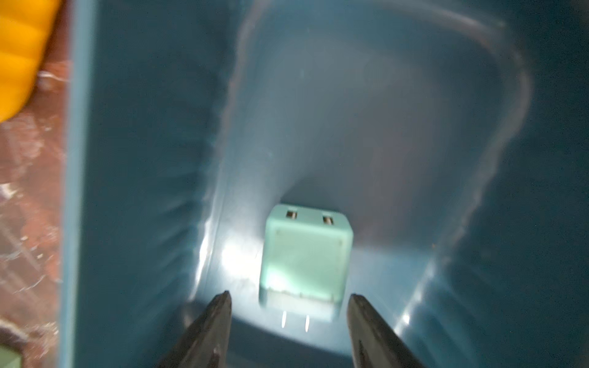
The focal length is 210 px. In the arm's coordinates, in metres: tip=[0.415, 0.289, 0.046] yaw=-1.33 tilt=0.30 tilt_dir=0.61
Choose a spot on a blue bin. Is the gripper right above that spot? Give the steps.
Blue bin: pixel (403, 114)
Where the gripper would land: (289, 296)
Error right in the picture ≈ 0.053 m
Error up in the picture ≈ 0.082 m
Picture right, in the arm's axes = (cos(yaw), sin(yaw)) = (cos(-1.33), sin(-1.33)) = (0.238, -0.971)
Picture up, in the arm's axes = (-sin(yaw), cos(yaw)) = (0.971, 0.238)
Move = error right * picture right + error up * picture up = 0.053 * (0.238, -0.971) + 0.082 * (0.971, 0.238) = (0.092, -0.032) m
New position = tip + move = (0.415, 0.289) + (0.092, -0.032) = (0.507, 0.257) m
Distance to move = sqrt(0.092^2 + (-0.032)^2) = 0.097 m
Lined up (within 0.02 m)? 0.097 >= 0.02, so no
